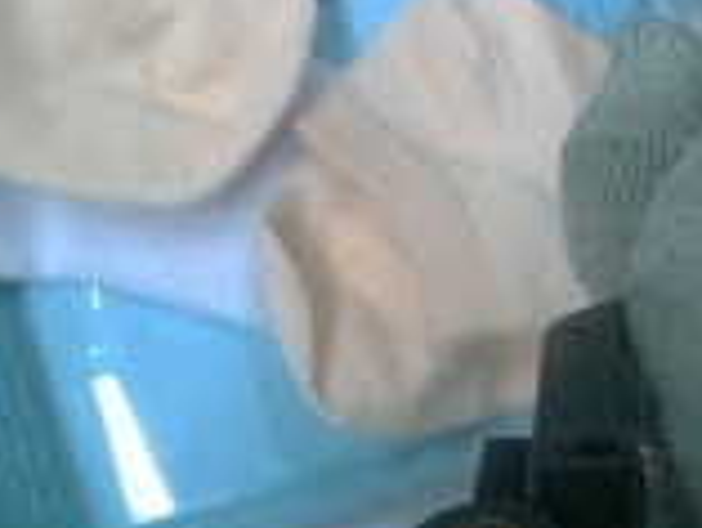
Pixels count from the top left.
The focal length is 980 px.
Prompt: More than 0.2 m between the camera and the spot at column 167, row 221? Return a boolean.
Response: true

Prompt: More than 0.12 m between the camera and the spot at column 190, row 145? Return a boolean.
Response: true

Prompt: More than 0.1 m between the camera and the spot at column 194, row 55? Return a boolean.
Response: true

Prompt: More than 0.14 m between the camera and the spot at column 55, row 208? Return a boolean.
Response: true

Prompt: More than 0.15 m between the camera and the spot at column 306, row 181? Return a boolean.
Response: true

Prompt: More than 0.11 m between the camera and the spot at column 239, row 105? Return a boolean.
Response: true

